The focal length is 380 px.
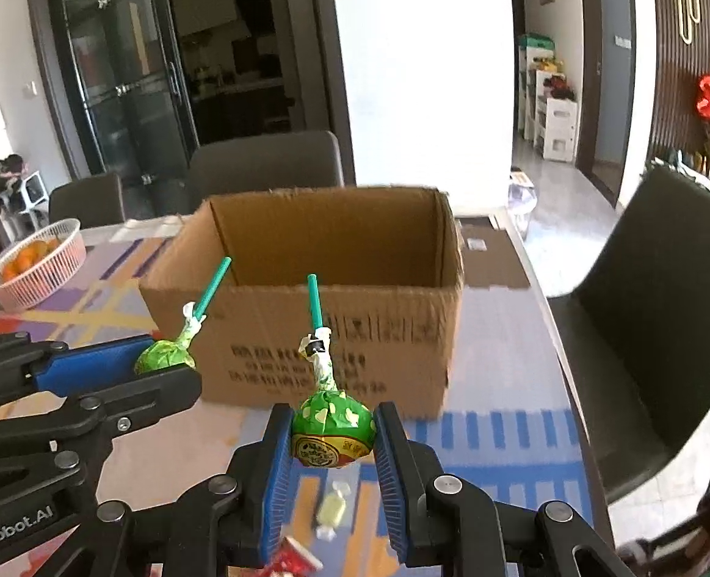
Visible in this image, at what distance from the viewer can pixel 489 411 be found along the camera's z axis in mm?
310

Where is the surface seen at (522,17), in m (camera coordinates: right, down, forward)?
(2.050, -3.284, 3.328)

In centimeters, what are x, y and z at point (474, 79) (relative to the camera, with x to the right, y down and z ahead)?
(42.3, -73.1, 112.3)

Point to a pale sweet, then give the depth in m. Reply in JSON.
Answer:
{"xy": [333, 509], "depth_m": 0.242}

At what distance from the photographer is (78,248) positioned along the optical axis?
611 mm

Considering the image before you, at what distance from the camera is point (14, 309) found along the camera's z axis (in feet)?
1.67

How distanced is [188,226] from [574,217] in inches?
97.75

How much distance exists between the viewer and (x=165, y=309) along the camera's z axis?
25.6 cm

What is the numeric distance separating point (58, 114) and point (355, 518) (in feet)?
7.23

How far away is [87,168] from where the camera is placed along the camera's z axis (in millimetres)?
1635

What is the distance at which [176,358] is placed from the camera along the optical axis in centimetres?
13.4

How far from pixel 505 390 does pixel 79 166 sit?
2.20 m

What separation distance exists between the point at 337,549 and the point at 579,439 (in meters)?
0.22

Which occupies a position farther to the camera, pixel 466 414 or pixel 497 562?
pixel 466 414

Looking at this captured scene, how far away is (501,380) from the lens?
0.34 meters

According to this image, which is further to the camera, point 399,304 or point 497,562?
point 399,304

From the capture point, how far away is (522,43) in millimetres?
3041

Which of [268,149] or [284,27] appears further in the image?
[284,27]
